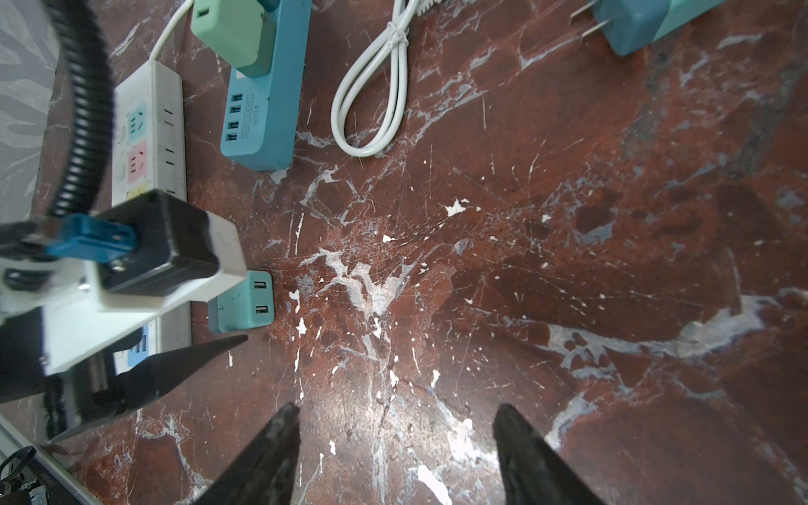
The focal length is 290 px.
How far must I push the gripper forward so the fingertips line up with the teal plug at (x=632, y=22)? I need it in inches. No need to be exact. Just the number. -> 4
Distance from the end of the fingers to the teal power block at (x=259, y=128), please. I need it in inches. No need to be exact. Just the number. -> 8
Is the gap between the fingertips and the white power strip at (x=150, y=127) smaller than 7 in? True or false? -> False.
Compute the lateral displacement of the teal plug at (x=632, y=22) from the center of the fingertips. I need it in inches. No need to be exact. Just the number. Use signs: + is right. -> +5
In the wrist camera, up or down from the end effector centerline, how far is the teal plug at (x=632, y=22)? I need it in inches. No need to be exact. Just the number. Count down as positive. -> -5
